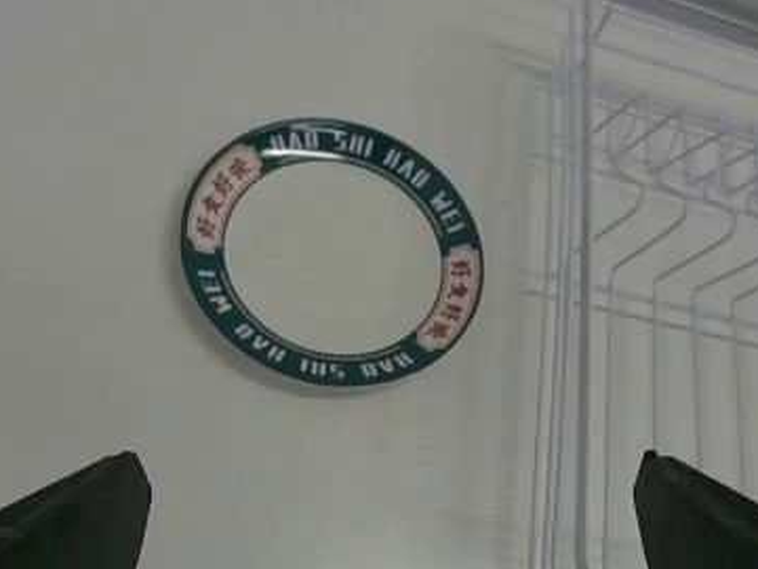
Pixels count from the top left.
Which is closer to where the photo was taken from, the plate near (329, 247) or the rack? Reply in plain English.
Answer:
In this photo, of the plate near (329, 247) and the rack, the one closer to the camera is the plate.
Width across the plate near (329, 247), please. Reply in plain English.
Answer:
The span of the plate near (329, 247) from edge to edge is 180 mm.
